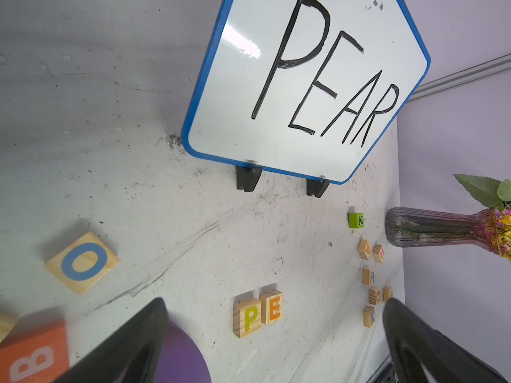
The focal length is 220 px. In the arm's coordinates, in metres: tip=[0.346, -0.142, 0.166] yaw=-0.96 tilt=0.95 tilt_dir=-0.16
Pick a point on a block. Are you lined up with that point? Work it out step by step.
Block: pixel (86, 259)
Going straight down, the gripper lands at: (166, 266)
Offset right in the picture ≈ -0.058 m
Offset up in the picture ≈ 0.013 m
Picture right, in the arm's axes = (cos(yaw), sin(yaw)) = (cos(-0.96), sin(-0.96)) = (0.574, -0.819)
Picture up, in the arm's axes = (-sin(yaw), cos(yaw)) = (0.819, 0.574)
Move = offset right × picture right + offset up × picture up = -0.058 × (0.574, -0.819) + 0.013 × (0.819, 0.574) = (-0.023, 0.055) m
New position = tip + move = (0.346, -0.142) + (-0.023, 0.055) = (0.323, -0.087) m
Distance to move = √((-0.023)² + 0.055²) = 0.060 m
Lined up (within 0.02 m)? 0.060 ≥ 0.02, so no
